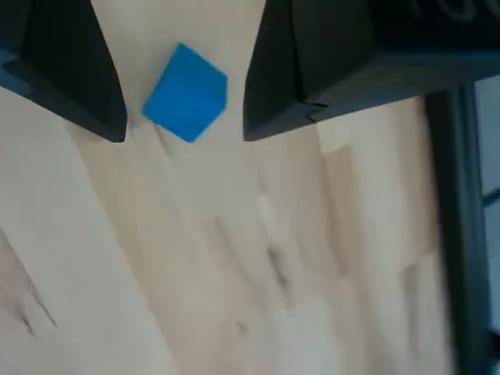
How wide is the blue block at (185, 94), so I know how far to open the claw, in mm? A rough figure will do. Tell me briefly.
The true width of the blue block at (185, 94) is 34 mm.

